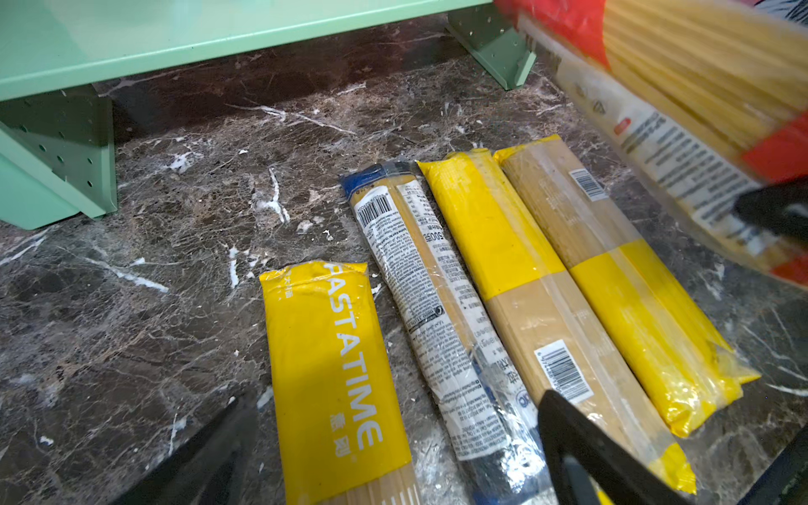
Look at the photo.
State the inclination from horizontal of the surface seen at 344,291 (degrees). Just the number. 14
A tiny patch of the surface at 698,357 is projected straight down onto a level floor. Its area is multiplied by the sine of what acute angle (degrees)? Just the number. 84
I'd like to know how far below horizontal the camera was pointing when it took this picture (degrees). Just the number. 62
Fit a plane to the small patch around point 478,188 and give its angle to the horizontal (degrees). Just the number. 1
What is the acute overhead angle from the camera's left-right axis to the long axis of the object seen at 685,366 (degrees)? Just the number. 69
